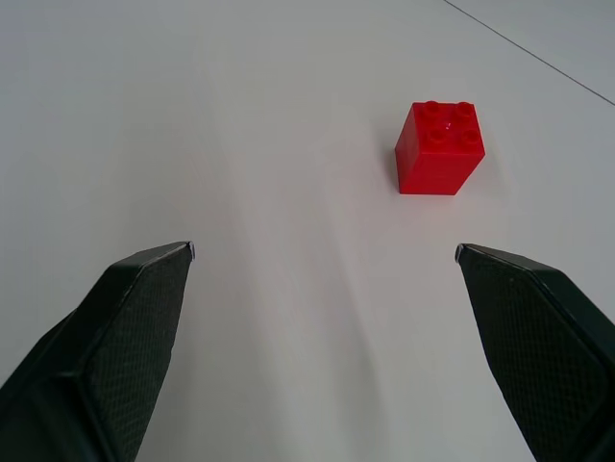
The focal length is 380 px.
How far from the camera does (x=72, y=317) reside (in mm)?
61

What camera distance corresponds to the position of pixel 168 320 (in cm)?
8.3

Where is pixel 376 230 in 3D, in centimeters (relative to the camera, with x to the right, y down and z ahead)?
(3.7, 0.0, 19.1)

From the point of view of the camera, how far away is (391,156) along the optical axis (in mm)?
211

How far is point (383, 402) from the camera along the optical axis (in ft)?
0.497

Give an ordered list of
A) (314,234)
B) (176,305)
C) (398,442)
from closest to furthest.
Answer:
1. (176,305)
2. (398,442)
3. (314,234)

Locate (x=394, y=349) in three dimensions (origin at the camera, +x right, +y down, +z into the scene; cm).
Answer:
(3.9, 5.1, 16.0)

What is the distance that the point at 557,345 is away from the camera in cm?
6.2

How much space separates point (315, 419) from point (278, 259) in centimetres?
7.2

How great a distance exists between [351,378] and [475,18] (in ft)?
0.901

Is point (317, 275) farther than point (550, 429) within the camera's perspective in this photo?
Yes

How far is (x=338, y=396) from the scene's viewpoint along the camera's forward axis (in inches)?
6.07

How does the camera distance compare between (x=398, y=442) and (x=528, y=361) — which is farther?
(x=398, y=442)

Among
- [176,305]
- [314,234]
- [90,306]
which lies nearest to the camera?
[90,306]

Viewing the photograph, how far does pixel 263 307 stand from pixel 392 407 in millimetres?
68

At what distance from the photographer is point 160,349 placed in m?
0.078

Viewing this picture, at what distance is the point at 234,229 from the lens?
7.47 inches

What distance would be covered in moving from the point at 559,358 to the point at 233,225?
15.2 centimetres

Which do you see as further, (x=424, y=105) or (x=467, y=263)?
(x=424, y=105)

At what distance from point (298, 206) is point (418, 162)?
0.063 metres

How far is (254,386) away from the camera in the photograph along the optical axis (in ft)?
0.508

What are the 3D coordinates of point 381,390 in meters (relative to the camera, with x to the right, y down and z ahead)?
(0.032, 0.065, 0.154)

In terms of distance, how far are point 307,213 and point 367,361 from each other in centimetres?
7.7
